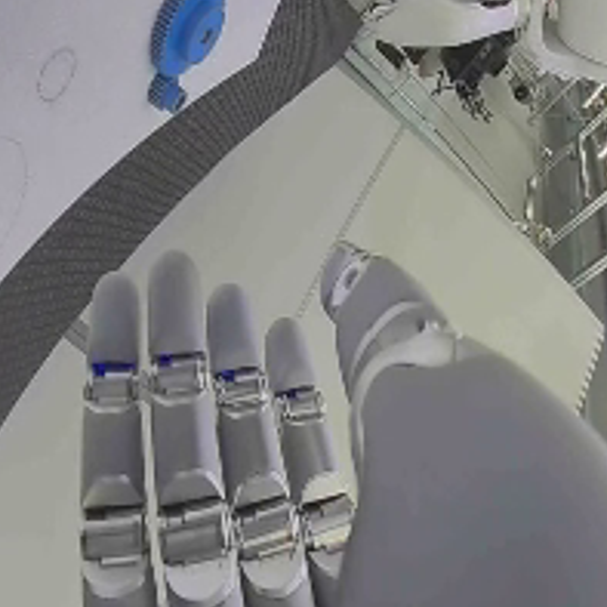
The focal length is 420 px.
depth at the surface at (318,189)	140.7 centimeters
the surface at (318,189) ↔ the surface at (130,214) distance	107.0 centimeters
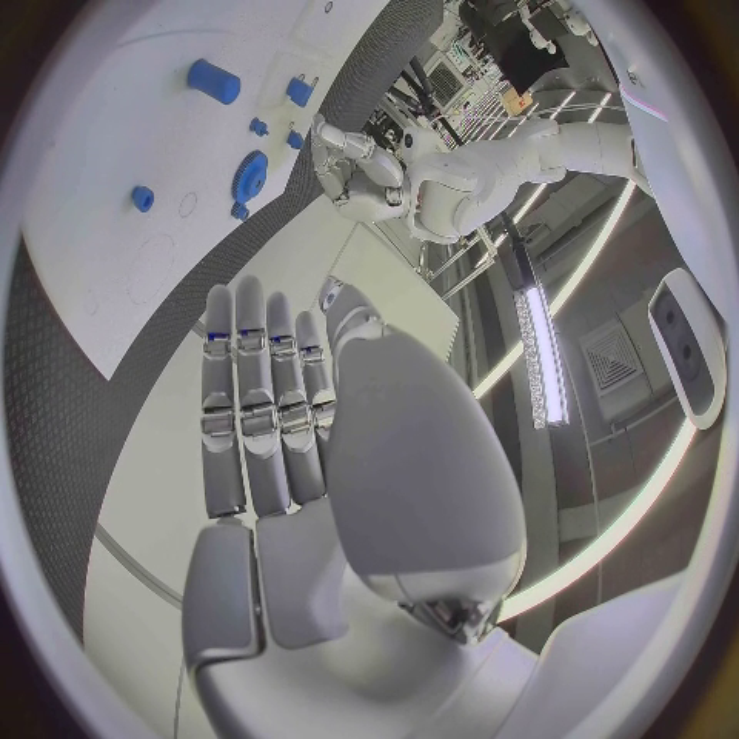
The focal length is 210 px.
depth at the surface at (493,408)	225.8 centimeters
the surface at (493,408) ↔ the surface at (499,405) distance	8.4 centimeters
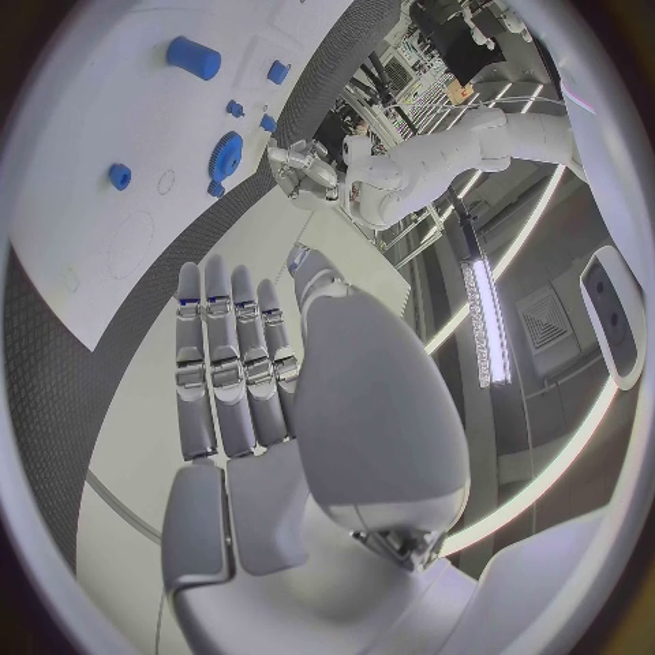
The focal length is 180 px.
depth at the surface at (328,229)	120.7 centimeters
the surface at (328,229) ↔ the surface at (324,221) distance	6.2 centimeters
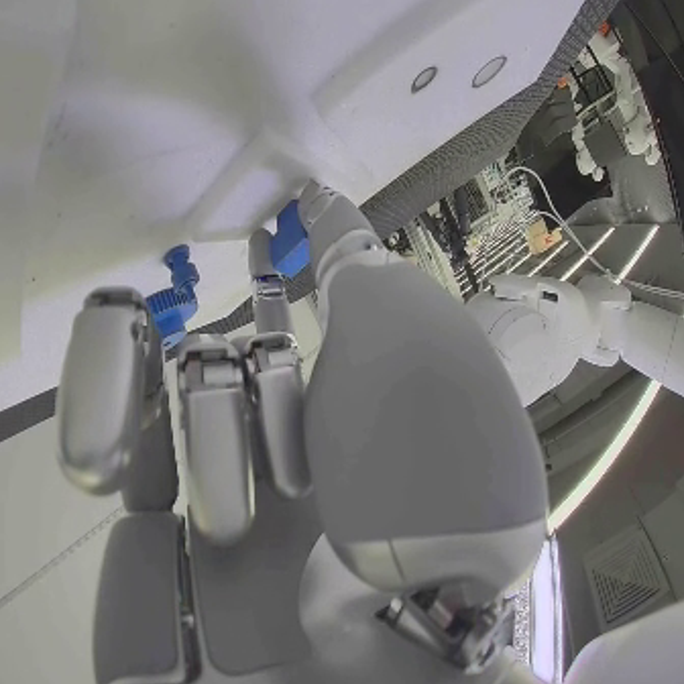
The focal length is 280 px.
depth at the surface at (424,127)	14.1 centimeters
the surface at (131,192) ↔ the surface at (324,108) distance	7.0 centimeters
